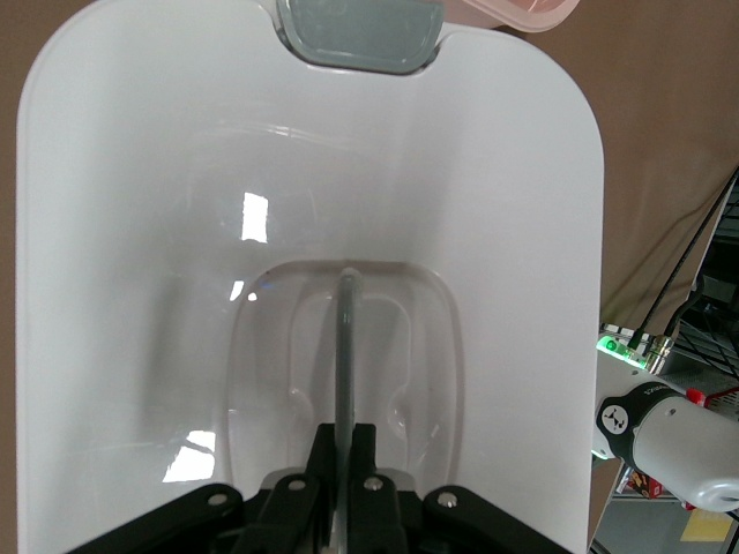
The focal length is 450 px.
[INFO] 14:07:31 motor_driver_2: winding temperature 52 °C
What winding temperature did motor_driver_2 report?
It reported a winding temperature of 52 °C.
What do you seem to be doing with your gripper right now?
I seem to be handling a clear plastic piece with a slim grey part, over the large white plastic object.
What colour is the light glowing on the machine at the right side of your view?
The light is green.
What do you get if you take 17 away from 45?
Taking 17 away from 45 leaves 28.
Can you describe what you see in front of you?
A large, glossy white plastic object with rounded corners fills most of the view, with a grey piece at its top edge and a clear moulded plastic piece near its middle. My black gripper reaches in from the bottom, with a slim grey upright piece between its fingers. Around it are a brown surface, part of something pink at the top, and a white robot arm with some cables on the right.
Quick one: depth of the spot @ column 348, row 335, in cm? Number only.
17.0
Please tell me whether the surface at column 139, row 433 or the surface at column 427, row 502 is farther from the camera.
surface at column 139, row 433
